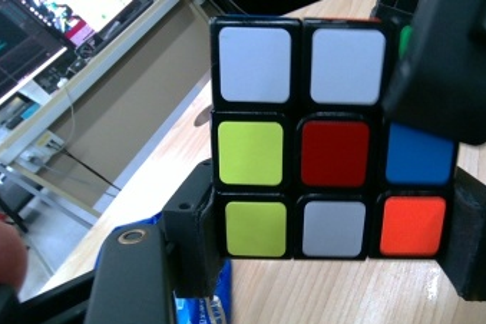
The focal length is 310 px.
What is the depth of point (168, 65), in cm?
160.3
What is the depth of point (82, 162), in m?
1.330
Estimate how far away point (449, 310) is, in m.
0.146
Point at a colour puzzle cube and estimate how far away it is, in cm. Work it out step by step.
Position in the image: (334, 178)
Endpoints: (334, 20), (334, 258)
Size in pixels = 258 - 20 = 238 px
True size ≈ 5.9 cm
Depth = focal length · true size / size in pixels = 310 · 5.9 / 238 = 7.7 cm
